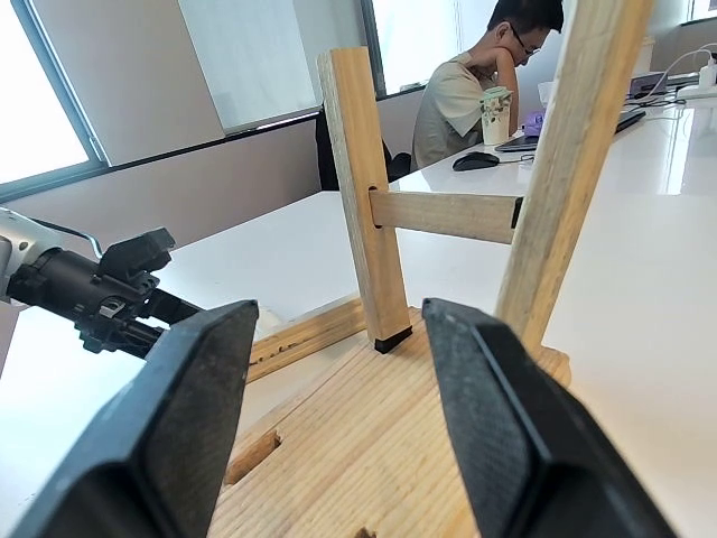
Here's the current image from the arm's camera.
Prompt: Between the point at column 406, row 515 and the point at column 429, row 146, what's closest to the camera?
Response: The point at column 406, row 515.

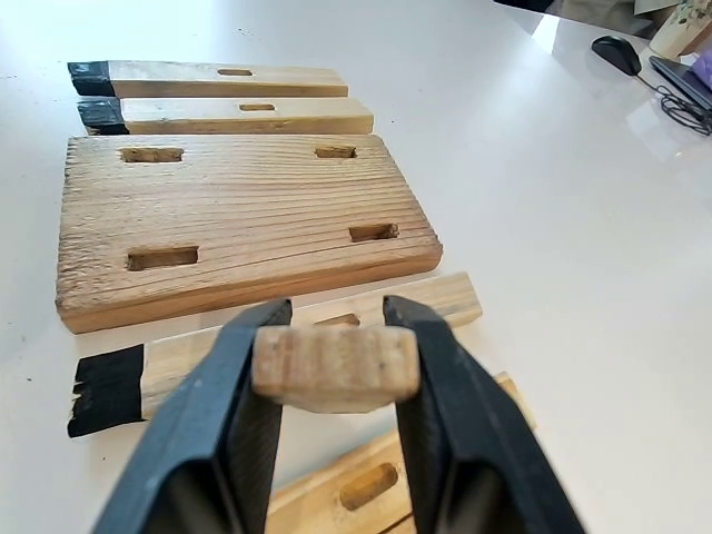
Prompt: Between the point at column 205, row 255 and the point at column 161, row 358, what's closest to the camera?
Response: The point at column 161, row 358.

